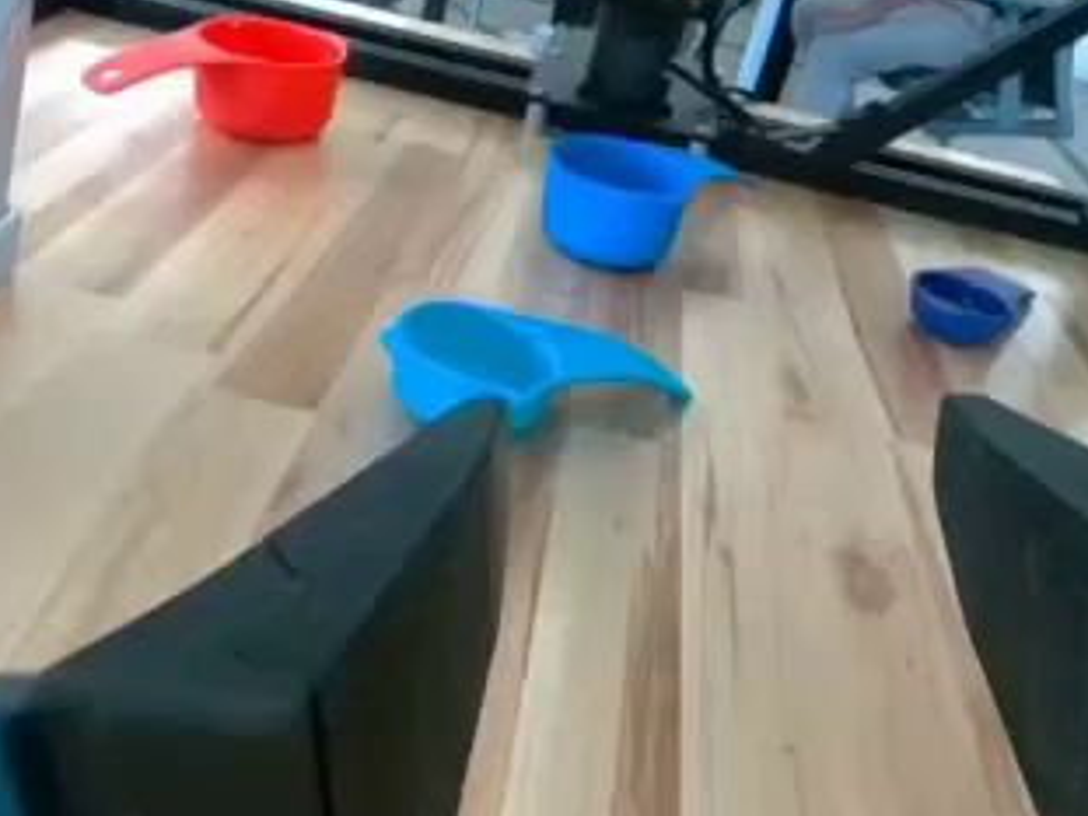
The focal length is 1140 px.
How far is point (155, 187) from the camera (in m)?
0.532
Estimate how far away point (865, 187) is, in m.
0.770
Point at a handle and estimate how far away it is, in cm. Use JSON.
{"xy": [180, 50], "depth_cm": 58.4}
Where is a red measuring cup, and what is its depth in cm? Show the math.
Location: (264, 64)
Edges: (125, 53), (334, 94)
Size in pixels = sqrt((334 - 125)^2 + (94 - 53)^2) = 213 px
Physical size ≈ 10.6 cm
Distance = focal length * physical size / size in pixels = 1140 * 10.6 / 213 = 56.7 cm
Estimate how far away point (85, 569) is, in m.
0.311
